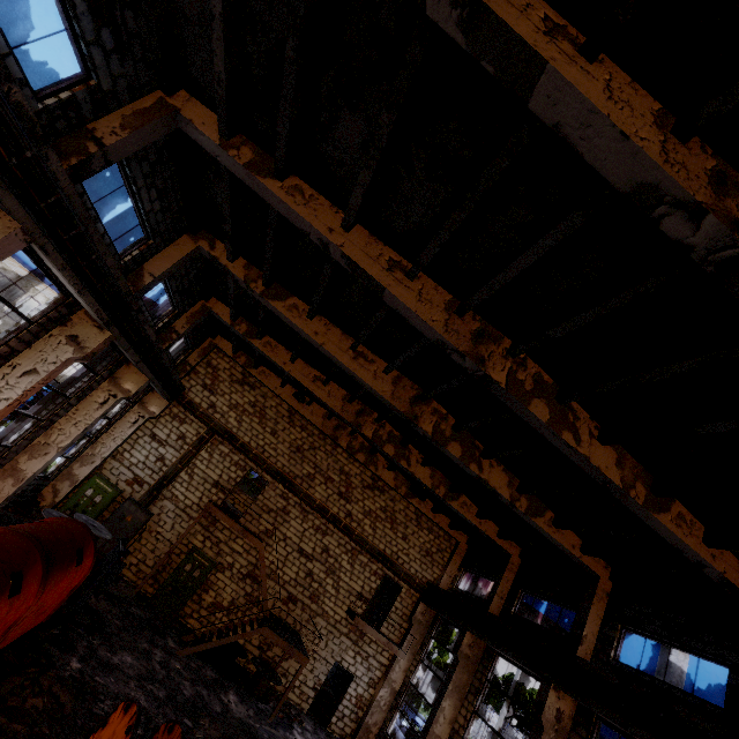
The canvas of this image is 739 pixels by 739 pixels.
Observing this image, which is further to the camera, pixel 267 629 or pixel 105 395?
pixel 267 629

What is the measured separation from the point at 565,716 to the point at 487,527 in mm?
6559

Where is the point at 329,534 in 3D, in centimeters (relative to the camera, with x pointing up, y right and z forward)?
(-836, -202, 1878)

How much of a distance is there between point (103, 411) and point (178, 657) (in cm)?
910

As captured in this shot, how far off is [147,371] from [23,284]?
14.4 m

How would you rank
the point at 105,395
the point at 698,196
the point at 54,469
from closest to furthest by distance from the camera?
the point at 698,196 → the point at 105,395 → the point at 54,469

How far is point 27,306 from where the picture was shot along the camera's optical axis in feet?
155

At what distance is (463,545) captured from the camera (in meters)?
20.4

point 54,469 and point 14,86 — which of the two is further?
point 54,469

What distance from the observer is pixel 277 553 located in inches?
700

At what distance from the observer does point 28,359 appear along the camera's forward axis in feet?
30.0

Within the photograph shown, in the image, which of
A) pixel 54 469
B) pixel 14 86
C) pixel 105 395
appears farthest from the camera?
pixel 54 469

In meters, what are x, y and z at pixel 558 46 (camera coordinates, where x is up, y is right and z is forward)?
(3.29, 1.92, 3.77)

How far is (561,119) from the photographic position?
3.90m

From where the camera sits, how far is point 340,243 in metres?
7.65

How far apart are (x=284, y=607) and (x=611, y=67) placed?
67.6ft

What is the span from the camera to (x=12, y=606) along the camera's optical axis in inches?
269

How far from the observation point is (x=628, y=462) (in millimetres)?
8375

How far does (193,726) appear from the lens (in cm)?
1020

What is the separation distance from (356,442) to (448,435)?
8.85m

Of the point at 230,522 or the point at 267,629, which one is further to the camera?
the point at 230,522

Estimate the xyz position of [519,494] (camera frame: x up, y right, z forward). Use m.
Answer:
(-4.20, 5.01, 12.38)

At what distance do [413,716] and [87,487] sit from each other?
35097 mm
